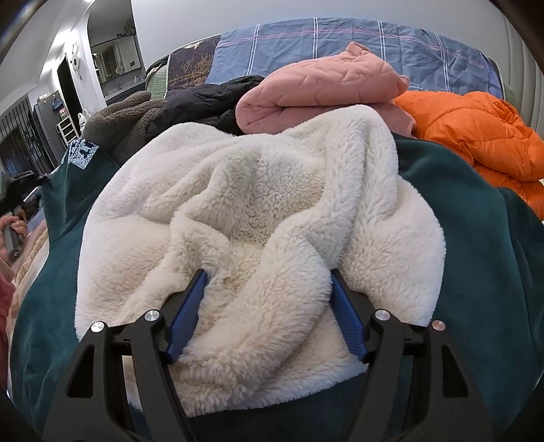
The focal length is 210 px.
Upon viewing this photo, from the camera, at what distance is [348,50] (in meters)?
0.21

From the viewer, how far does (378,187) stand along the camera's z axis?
0.345ft

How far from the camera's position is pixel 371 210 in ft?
0.34

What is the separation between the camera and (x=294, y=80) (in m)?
0.20

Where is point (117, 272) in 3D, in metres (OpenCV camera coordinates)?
(-0.090, 0.030, 0.098)

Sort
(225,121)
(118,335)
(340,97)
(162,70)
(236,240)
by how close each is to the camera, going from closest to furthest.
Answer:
(118,335) → (236,240) → (340,97) → (225,121) → (162,70)

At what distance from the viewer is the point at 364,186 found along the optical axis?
0.361 ft

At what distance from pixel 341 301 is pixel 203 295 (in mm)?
69

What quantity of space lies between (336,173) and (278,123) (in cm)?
14.9

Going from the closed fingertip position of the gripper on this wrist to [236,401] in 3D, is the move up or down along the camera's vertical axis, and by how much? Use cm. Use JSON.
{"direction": "down", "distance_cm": 4.0}

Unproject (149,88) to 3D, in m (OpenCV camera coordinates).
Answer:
(-0.889, -0.993, 1.137)

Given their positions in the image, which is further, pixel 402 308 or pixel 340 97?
pixel 340 97

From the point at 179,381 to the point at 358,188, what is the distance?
130 mm

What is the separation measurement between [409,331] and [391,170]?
89 mm

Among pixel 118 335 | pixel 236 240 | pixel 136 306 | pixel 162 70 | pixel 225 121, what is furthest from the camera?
pixel 162 70

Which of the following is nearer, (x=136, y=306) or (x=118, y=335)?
(x=118, y=335)

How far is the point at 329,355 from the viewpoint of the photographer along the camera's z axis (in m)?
0.08

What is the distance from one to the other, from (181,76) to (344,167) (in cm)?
139.1

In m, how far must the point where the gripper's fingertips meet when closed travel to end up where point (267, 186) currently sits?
0.06

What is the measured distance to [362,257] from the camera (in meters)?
0.10

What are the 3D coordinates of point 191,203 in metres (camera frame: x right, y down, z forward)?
(-0.051, -0.012, 0.129)

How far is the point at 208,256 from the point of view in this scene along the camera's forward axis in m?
0.11

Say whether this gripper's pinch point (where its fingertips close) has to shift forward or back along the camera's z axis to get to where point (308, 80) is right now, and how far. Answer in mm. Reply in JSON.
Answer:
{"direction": "forward", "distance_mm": 68}

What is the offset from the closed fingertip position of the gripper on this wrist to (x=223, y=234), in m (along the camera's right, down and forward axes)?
(-0.030, -0.029, 0.000)

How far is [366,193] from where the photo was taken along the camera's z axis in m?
0.11

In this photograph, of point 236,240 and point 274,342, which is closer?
point 274,342

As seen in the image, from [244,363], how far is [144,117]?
0.42 m
